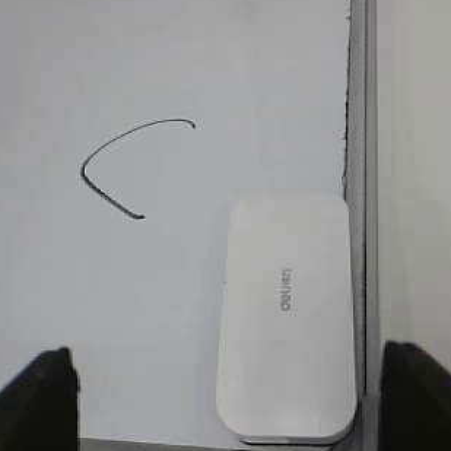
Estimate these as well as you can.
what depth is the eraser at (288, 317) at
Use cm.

33.5

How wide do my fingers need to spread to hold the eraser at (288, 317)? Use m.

0.063

